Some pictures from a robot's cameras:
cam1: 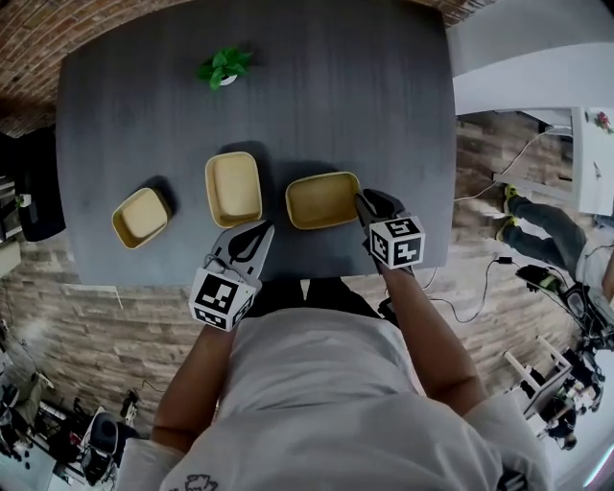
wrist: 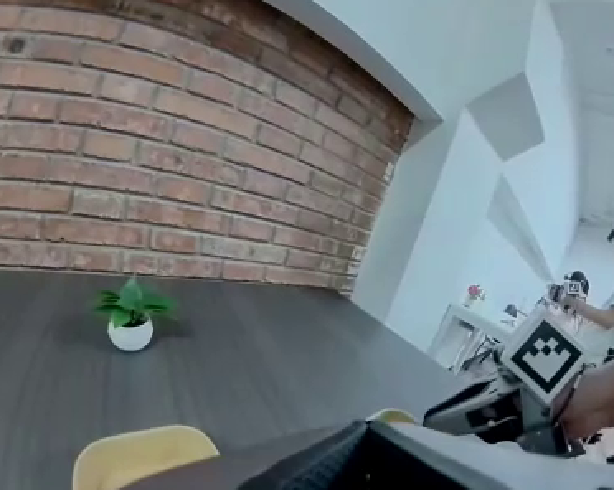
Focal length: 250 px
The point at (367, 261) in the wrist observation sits 0.877 meters from the camera.
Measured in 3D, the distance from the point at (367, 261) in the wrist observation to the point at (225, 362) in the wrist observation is 0.641 meters.
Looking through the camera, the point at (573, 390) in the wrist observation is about 0.118 meters away.
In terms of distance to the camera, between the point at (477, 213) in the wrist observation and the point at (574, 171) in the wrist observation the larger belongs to the point at (574, 171) in the wrist observation.
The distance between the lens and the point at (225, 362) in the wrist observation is 0.349 meters.
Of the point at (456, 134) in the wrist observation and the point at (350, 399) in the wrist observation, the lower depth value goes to the point at (350, 399) in the wrist observation.
